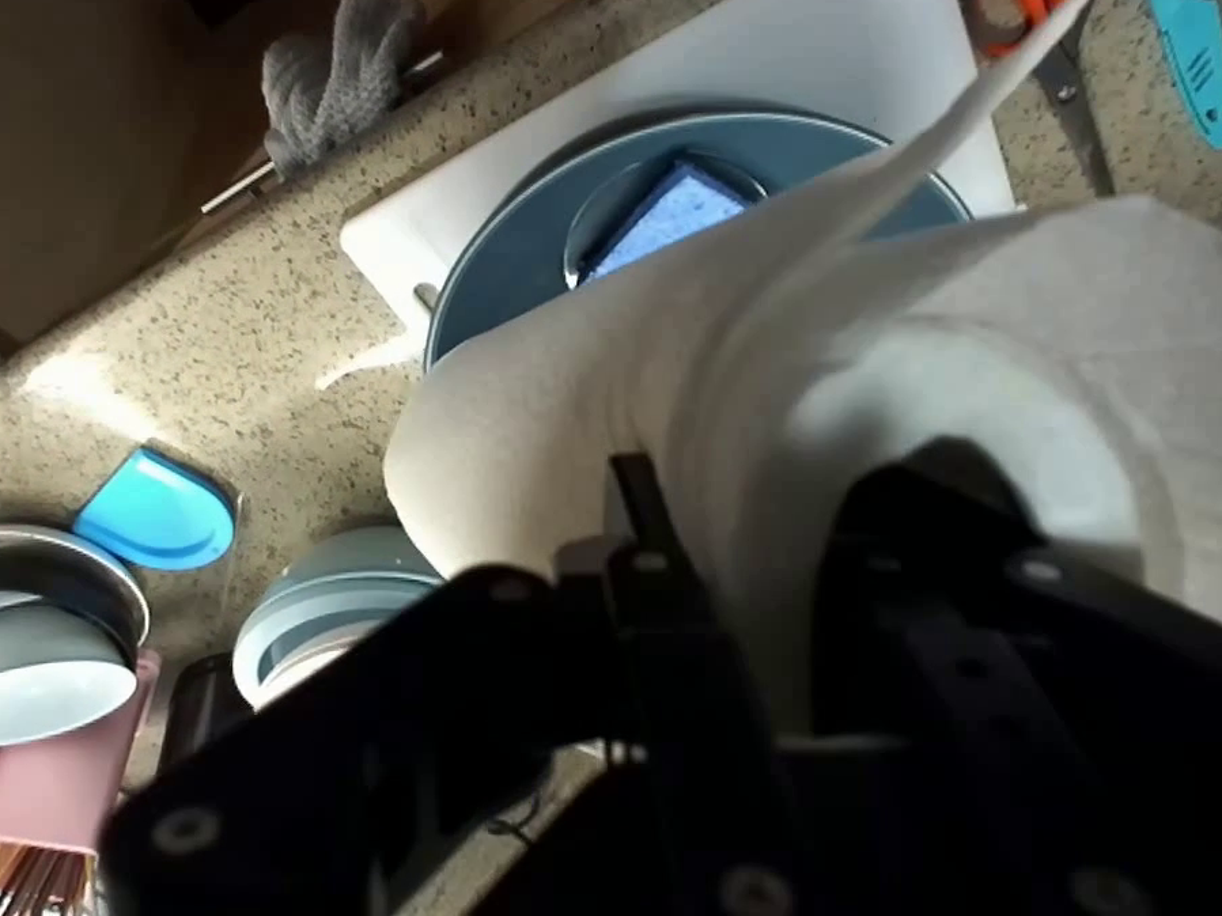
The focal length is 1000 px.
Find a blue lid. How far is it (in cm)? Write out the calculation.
Pixel: (156, 517)
Opposite edges: (102, 487), (228, 549)
Size in pixels = √((228 - 102)² + (549 - 487)²) = 140 px
Real size ≈ 10.4 cm
Depth = focal length · real size / size in pixels = 1000 · 10.4 / 140 = 74.3 cm
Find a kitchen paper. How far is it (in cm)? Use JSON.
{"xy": [1074, 336], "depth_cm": 15.3}
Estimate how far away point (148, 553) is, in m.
0.787
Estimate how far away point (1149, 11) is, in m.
0.534
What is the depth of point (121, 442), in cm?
72.2
